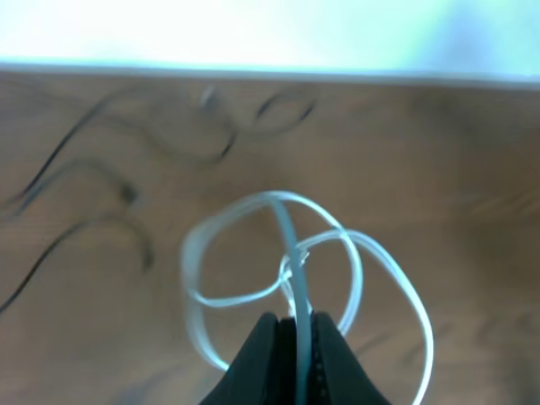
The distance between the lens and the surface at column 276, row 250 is 23.4 inches.
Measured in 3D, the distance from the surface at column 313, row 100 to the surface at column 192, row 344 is 19.9 inches.
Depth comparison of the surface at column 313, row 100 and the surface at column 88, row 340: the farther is the surface at column 313, row 100.
